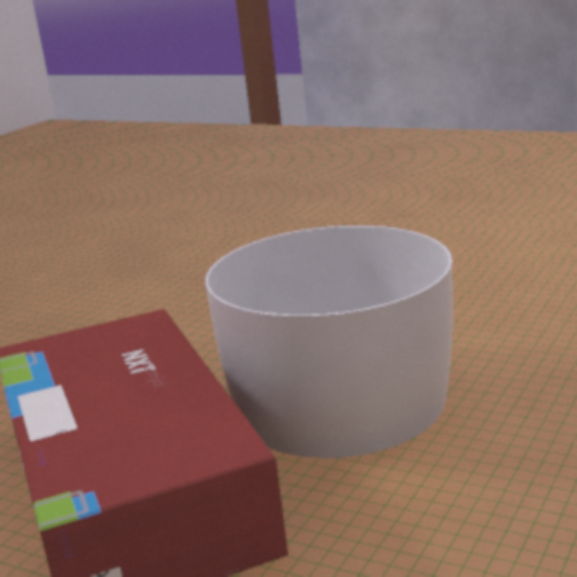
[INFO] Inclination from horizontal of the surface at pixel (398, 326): 89 deg
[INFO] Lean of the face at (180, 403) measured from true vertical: 90 deg
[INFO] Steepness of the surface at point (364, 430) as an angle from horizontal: 82 deg
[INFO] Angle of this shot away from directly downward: 68 deg
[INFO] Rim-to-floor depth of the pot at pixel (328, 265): 6.4 cm
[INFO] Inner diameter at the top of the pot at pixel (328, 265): 10.7 cm
